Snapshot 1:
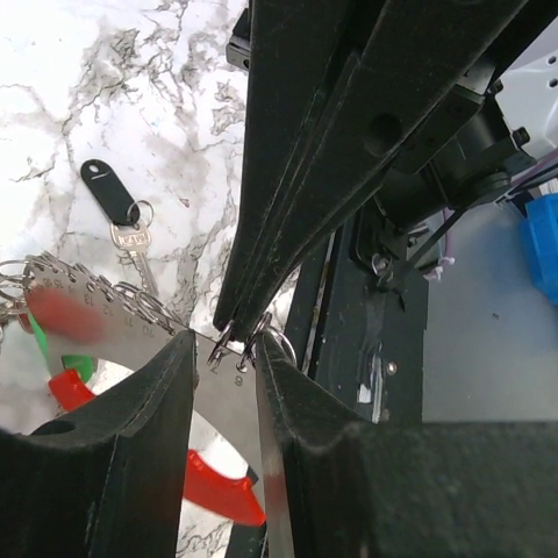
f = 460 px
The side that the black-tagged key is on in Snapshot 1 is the left.
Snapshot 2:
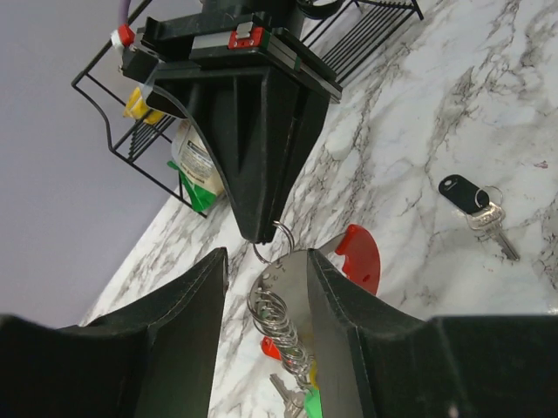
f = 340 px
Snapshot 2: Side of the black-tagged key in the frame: right.
